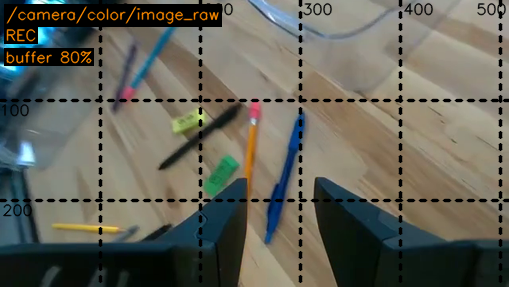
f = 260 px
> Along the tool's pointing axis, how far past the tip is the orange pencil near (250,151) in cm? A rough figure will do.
~18 centimeters
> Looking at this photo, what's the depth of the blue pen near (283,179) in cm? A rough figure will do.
~27 centimeters
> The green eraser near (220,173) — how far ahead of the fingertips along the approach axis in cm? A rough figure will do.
~18 centimeters
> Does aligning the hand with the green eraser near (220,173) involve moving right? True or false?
False
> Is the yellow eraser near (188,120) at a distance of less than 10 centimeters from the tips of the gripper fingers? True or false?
False
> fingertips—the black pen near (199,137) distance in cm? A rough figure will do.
~24 centimeters
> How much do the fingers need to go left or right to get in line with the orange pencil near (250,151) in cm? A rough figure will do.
2 centimeters to the left
